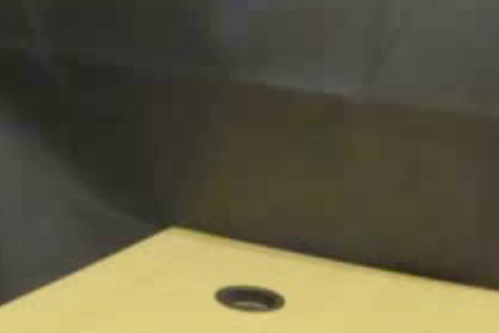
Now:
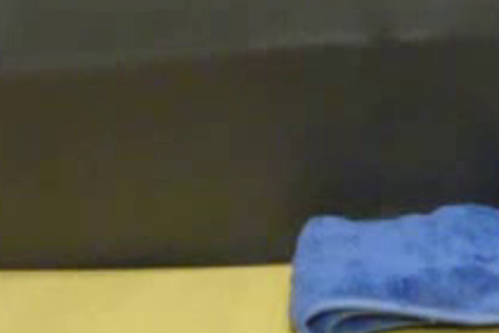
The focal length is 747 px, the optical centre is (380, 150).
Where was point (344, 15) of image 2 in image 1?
out of view
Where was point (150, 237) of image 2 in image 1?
[478, 261]
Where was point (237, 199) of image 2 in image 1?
out of view
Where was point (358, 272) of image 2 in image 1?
out of view
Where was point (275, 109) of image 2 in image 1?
out of view
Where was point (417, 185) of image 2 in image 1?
out of view
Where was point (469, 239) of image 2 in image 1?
out of view
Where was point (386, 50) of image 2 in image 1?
out of view
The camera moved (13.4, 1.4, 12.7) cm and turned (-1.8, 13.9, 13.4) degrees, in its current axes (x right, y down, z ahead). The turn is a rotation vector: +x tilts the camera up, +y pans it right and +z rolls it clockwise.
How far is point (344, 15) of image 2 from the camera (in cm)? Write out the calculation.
In image 1: out of view, so can't triangulate
Estimated depth ≈ 56.2 cm
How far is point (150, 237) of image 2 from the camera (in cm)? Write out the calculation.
In image 1: (478, 261)
Lens distortion: too large to triangulate
Estimated depth ≈ 58.7 cm
